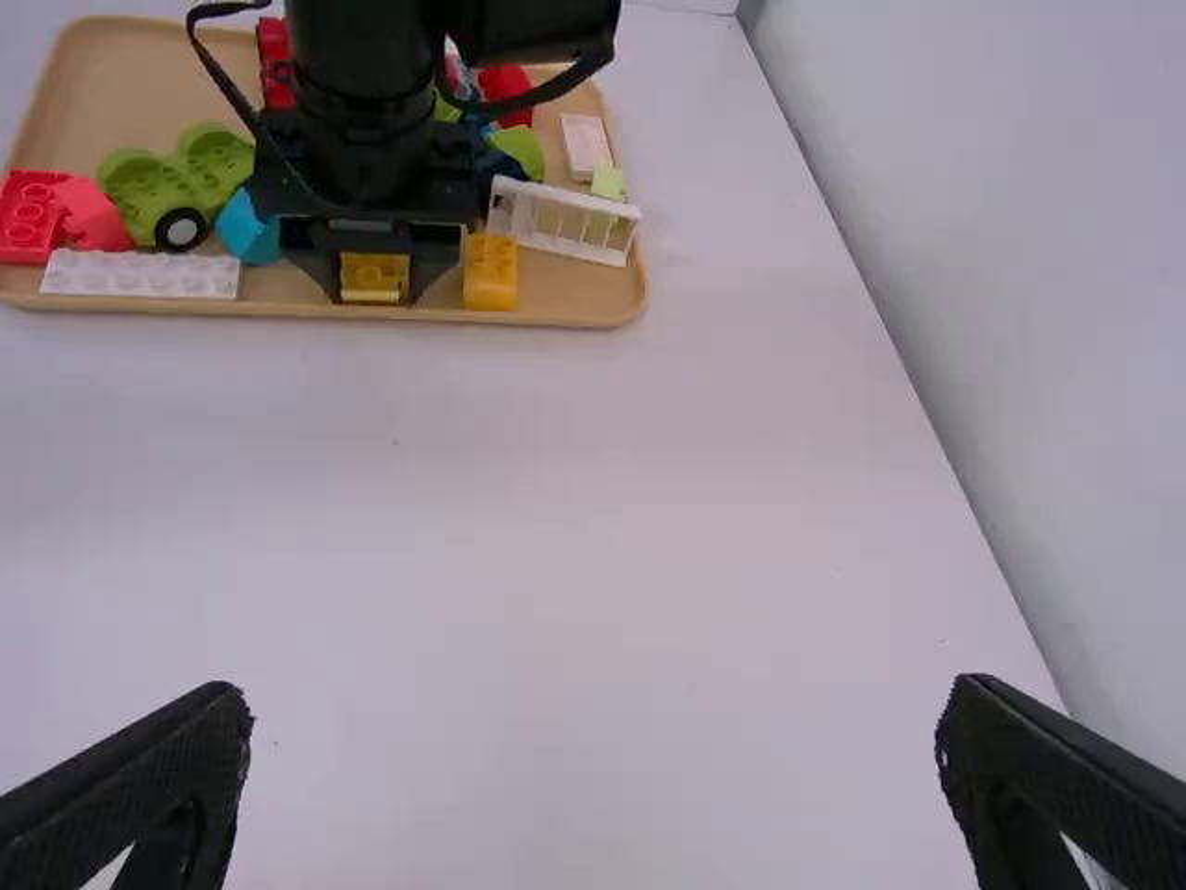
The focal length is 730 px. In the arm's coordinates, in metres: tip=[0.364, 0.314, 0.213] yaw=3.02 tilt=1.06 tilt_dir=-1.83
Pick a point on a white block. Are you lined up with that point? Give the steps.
White block: at (138, 275)
Where the gripper would land if it went straight down: (465, 867)
Gap right in the picture: about -0.206 m
Gap up in the picture: about 0.278 m
Picture right, in the arm's axes = (cos(yaw), sin(yaw)) = (cos(3.02), sin(3.02)) = (-0.993, 0.121)
Picture up, in the arm's axes = (-sin(yaw), cos(yaw)) = (-0.121, -0.993)
Move = gap right * picture right + gap up * picture up = -0.206 * (-0.993, 0.121) + 0.278 * (-0.121, -0.993) = (0.171, -0.301) m
New position = tip + move = (0.364, 0.314) + (0.171, -0.301) = (0.535, 0.013) m
Distance to move = sqrt(0.171^2 + (-0.301)^2) = 0.346 m
Lined up (within 0.02 m)? 0.346 >= 0.02, so no
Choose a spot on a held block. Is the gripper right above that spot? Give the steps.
Held block: at (377, 279)
Where the gripper would land if it went straight down: (465, 867)
Gap right in the picture: about -0.080 m
Gap up in the picture: about 0.289 m
Picture right, in the arm's axes = (cos(yaw), sin(yaw)) = (cos(3.02), sin(3.02)) = (-0.993, 0.121)
Picture up, in the arm's axes = (-sin(yaw), cos(yaw)) = (-0.121, -0.993)
Move = gap right * picture right + gap up * picture up = -0.080 * (-0.993, 0.121) + 0.289 * (-0.121, -0.993) = (0.044, -0.297) m
New position = tip + move = (0.364, 0.314) + (0.044, -0.297) = (0.408, 0.017) m
Distance to move = sqrt(0.044^2 + (-0.297)^2) = 0.300 m
Lined up (within 0.02 m)? 0.300 >= 0.02, so no
